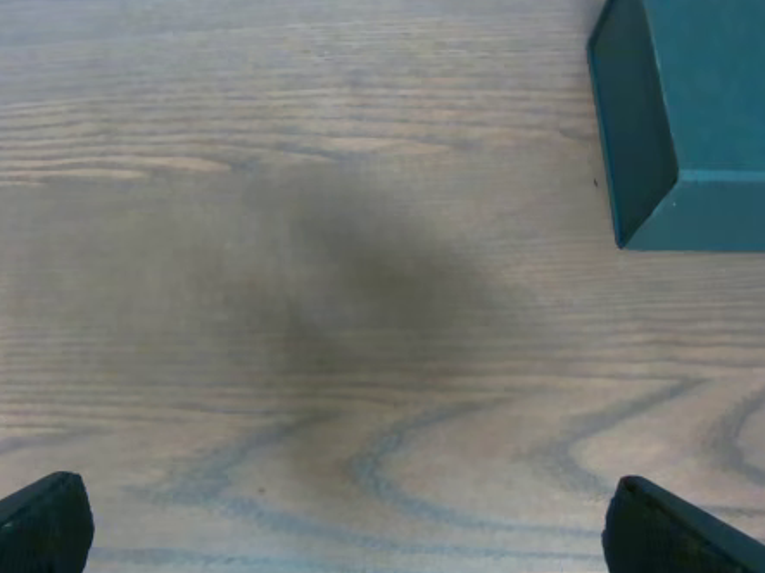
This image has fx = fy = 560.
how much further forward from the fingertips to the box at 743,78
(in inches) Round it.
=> 10
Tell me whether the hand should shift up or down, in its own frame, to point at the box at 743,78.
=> up
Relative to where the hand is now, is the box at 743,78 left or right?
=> right
